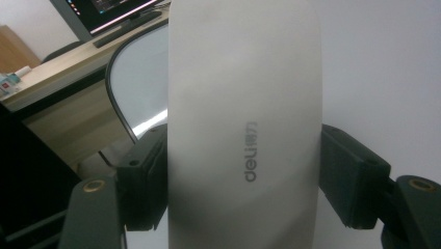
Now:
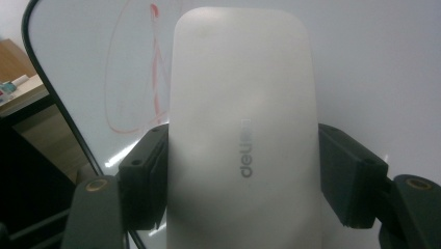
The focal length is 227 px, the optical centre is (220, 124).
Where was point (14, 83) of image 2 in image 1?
[17, 74]
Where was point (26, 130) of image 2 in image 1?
[33, 121]
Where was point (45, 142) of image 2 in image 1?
[50, 134]
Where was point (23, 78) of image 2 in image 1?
[26, 69]
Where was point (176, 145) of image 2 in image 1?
moved
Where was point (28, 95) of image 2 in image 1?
[35, 88]
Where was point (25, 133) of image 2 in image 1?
[32, 125]
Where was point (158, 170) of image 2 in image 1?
on the gripper
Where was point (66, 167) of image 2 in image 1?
[70, 159]
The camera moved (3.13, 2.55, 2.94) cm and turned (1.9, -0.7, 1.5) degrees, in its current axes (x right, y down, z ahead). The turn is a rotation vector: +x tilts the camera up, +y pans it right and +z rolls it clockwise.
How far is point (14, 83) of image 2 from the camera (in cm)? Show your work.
Match in image 1: (17, 74)
Lens distortion: small
Without the rotation = (17, 74) rotated by (-1.9, 0.7, -1.5) degrees = (22, 88)
Parallax in x = 22 - 14 = 8 px, too small to triangulate
Estimated depth ≈ 143.1 cm
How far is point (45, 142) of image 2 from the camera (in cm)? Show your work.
Match in image 1: (50, 134)
Lens distortion: small
Without the rotation = (50, 134) rotated by (-1.9, 0.7, -1.5) degrees = (54, 146)
Parallax in x = 54 - 45 = 9 px, too small to triangulate
Estimated depth ≈ 123.7 cm
